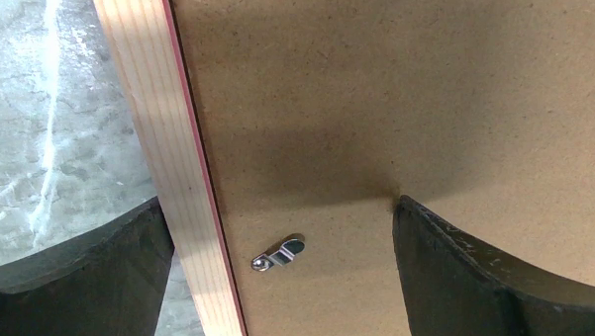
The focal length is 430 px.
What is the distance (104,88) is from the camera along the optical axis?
122 mm

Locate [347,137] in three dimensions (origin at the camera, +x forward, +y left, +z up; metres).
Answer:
(0.135, -0.016, 0.010)

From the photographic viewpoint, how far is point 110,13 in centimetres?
9.8

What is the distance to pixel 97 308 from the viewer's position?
91 millimetres

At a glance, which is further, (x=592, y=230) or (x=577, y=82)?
(x=592, y=230)

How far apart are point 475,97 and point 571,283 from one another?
2.75 inches

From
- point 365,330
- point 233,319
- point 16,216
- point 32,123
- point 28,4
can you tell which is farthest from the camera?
point 365,330

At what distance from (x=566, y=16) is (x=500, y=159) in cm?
5.0

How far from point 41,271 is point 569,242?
0.19 meters

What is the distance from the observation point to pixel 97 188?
14.4cm

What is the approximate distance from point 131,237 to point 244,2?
6.5cm

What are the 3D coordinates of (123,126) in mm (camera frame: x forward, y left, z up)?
(131, 53, 13)

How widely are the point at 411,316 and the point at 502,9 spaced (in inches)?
3.56

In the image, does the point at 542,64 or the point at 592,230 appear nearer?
the point at 542,64

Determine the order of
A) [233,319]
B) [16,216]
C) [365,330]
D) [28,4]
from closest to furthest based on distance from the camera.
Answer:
1. [28,4]
2. [16,216]
3. [233,319]
4. [365,330]

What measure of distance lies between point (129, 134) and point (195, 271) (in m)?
0.05

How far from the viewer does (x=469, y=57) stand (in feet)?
0.40

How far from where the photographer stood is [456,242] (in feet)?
0.32

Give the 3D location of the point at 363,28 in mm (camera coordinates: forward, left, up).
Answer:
(114, -18, 38)

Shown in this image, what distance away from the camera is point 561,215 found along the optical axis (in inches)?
6.65

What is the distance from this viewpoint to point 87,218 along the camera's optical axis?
0.499 ft

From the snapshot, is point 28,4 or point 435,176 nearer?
point 28,4

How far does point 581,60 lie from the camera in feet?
0.42
